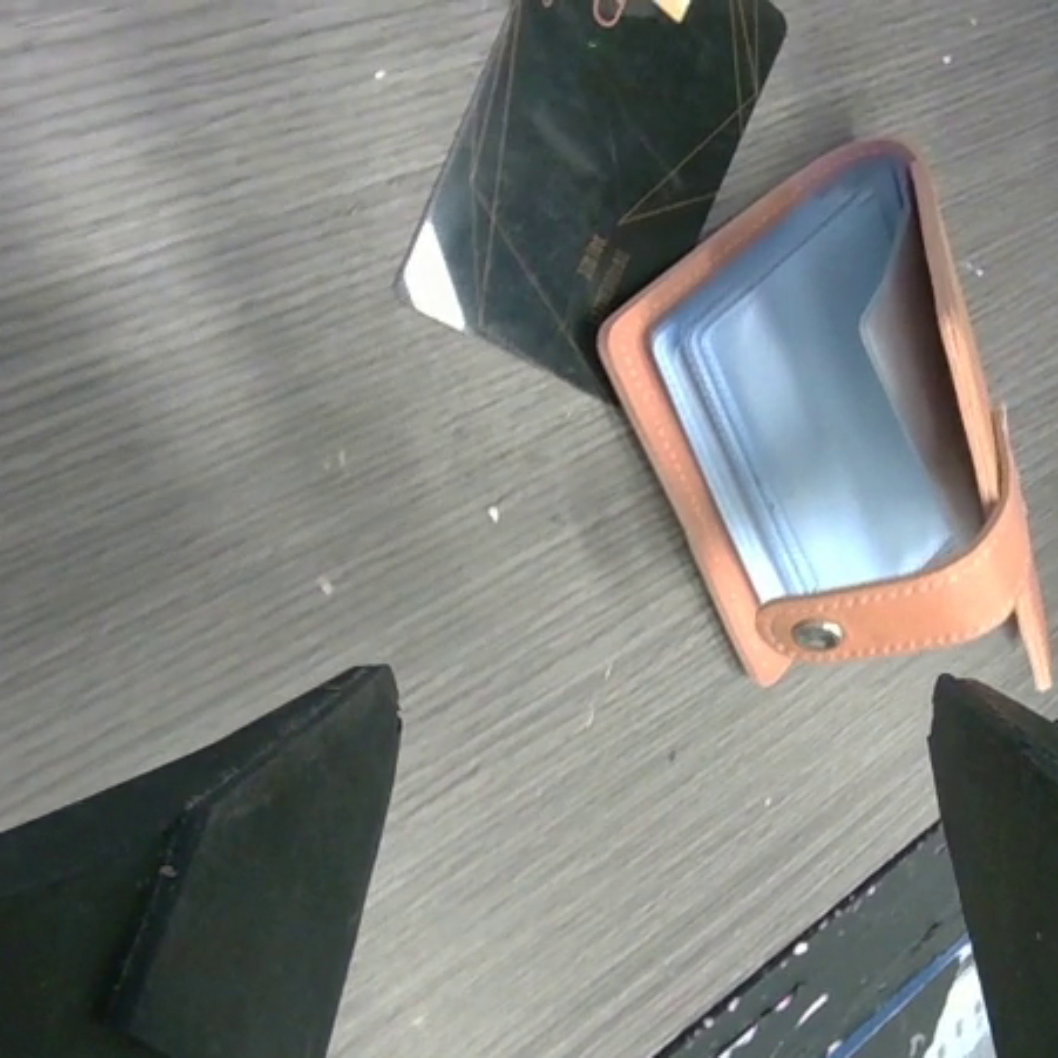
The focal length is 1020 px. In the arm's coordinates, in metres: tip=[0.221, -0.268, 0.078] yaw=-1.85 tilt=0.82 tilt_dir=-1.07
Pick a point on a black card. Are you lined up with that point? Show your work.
Black card: pixel (618, 87)
Where the gripper would land if lowered vertically: (459, 573)
Offset right in the image ≈ 0.036 m
Offset up in the image ≈ 0.088 m
Image right, in the arm's axes = (cos(yaw), sin(yaw)) = (cos(-1.85), sin(-1.85)) = (-0.276, -0.961)
Image up, in the arm's axes = (-sin(yaw), cos(yaw)) = (0.961, -0.276)
Move = offset right × image right + offset up × image up = 0.036 × (-0.276, -0.961) + 0.088 × (0.961, -0.276) = (0.075, -0.059) m
Goal = tip + move = (0.221, -0.268) + (0.075, -0.059) = (0.296, -0.327) m
Distance to move = √(0.075² + (-0.059)²) = 0.095 m
Lined up (within 0.02 m)? 0.095 ≥ 0.02, so no
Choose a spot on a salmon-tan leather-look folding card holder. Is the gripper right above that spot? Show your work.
Salmon-tan leather-look folding card holder: pixel (791, 362)
Where the gripper would land if lowered vertically: (459, 573)
Offset right in the image ≈ 0.067 m
Offset up in the image ≈ 0.037 m
Image right, in the arm's axes = (cos(yaw), sin(yaw)) = (cos(-1.85), sin(-1.85)) = (-0.276, -0.961)
Image up, in the arm's axes = (-sin(yaw), cos(yaw)) = (0.961, -0.276)
Move = offset right × image right + offset up × image up = 0.067 × (-0.276, -0.961) + 0.037 × (0.961, -0.276) = (0.017, -0.075) m
Goal = tip + move = (0.221, -0.268) + (0.017, -0.075) = (0.238, -0.343) m
Distance to move = √(0.017² + (-0.075)²) = 0.077 m
Lined up (within 0.02 m)? 0.077 ≥ 0.02, so no
